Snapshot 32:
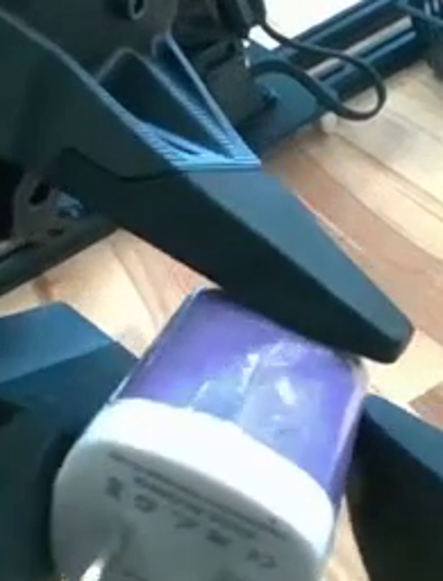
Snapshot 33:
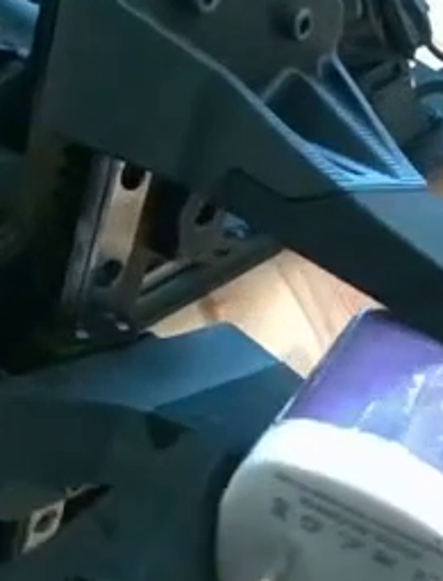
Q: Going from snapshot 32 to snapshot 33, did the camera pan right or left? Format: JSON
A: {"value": "left"}
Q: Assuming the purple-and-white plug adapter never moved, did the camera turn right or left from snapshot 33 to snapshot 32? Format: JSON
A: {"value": "right"}
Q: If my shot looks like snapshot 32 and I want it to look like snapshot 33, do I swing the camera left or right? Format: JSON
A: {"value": "left"}
